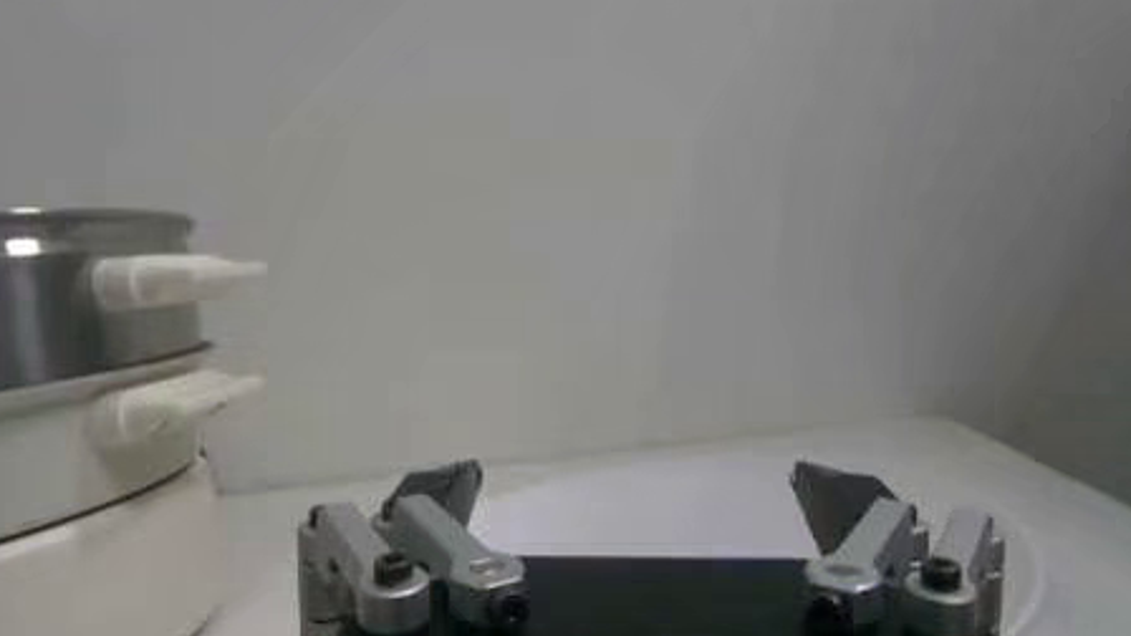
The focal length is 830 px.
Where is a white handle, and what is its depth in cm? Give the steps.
Pixel: (140, 281)
Edges: (92, 282), (241, 282)
Size in pixels = 241 - 92 = 149 px
Physical size: about 7.0 cm
Depth = focal length * physical size / size in pixels = 830 * 7.0 / 149 = 39.0 cm
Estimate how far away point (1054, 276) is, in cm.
73.9
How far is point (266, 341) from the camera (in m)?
0.717
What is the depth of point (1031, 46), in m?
0.720
